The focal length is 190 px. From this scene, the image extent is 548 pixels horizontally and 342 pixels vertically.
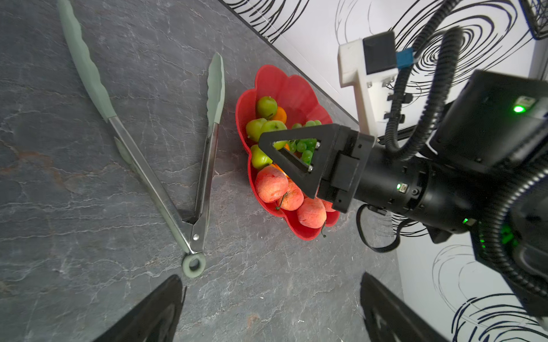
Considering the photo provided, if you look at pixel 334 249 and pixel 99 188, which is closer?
pixel 99 188

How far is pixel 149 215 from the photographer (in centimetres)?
18.7

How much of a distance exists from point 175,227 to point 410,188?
0.719 feet

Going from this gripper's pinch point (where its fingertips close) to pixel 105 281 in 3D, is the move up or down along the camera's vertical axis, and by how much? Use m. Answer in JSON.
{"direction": "down", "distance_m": 0.032}

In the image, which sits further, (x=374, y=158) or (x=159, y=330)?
(x=374, y=158)

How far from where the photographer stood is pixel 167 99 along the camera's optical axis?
221mm

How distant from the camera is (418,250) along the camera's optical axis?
26.41 inches

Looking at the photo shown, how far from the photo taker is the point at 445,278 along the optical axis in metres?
0.61

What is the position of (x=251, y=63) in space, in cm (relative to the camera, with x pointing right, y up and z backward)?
(-3.5, 17.8, -33.3)

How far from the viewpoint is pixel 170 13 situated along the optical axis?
0.24m

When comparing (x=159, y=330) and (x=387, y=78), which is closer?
(x=159, y=330)

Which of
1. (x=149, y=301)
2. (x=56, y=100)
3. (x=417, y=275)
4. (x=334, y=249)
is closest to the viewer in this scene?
(x=149, y=301)

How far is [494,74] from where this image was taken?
0.13m

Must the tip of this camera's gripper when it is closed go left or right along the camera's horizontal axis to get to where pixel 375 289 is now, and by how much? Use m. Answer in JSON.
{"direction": "right", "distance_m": 0.044}

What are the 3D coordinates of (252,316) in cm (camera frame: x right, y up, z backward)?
(-2.5, -16.8, -24.2)

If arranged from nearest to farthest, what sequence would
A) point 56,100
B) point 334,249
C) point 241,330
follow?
point 56,100 → point 241,330 → point 334,249

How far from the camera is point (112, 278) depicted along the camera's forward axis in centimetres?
16.1

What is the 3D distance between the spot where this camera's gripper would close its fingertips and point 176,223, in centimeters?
13.1

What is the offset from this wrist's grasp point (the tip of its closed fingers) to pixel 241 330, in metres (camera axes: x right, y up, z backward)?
(-0.036, -0.124, -0.135)

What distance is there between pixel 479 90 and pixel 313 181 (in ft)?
0.43

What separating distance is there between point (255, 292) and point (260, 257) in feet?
0.13

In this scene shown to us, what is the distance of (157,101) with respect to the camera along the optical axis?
213 millimetres

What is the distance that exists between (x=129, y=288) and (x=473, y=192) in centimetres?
30.2

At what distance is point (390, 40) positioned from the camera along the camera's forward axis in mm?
164

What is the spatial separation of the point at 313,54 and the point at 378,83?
13.02 inches

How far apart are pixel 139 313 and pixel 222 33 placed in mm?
343

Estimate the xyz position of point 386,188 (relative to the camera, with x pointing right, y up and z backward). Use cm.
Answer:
(10.3, -1.3, -17.3)
